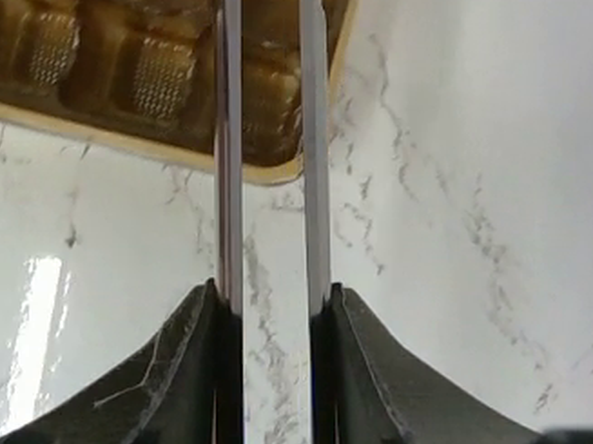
Now find how far the spot at 396,223 is from the spot at 100,296. Use mm. Leave out the unit.
125
what's the real distance the spot at 459,147 to the spot at 579,84
Use mm. Leave out the unit.
57
Can you measure the spot at 60,78 to the spot at 564,258 in mm? Leave out the unit.
209
distance from camera to the spot at 459,147 in mm? Leave out the unit.
294
Is it more than 200 millimetres from the camera to the spot at 60,78?
Yes.
I'd like the distance from the camera to the spot at 579,84. Use mm. Leave out the unit.
295
Say the depth of the spot at 396,223. Use mm. Leave out the unit.
293
